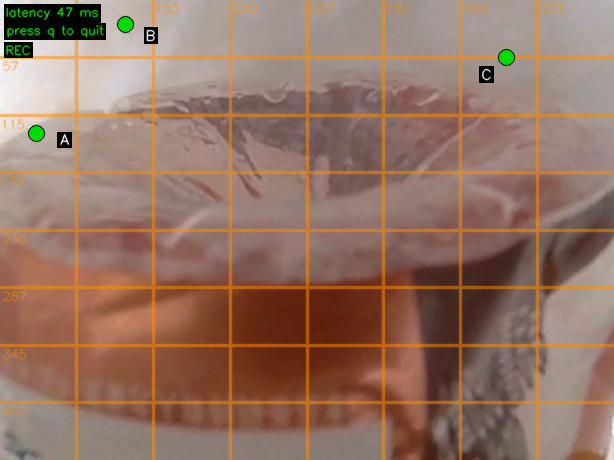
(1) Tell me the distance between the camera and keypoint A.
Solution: The z-distance from the camera to keypoint A is 12.1 centimeters.
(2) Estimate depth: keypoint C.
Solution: The distance between the camera and keypoint C comes out to 10.4 centimeters.
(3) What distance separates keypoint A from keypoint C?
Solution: The segment joining keypoint A and keypoint C has a length of 8.3 centimeters.
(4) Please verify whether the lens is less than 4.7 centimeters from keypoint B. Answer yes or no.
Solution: no
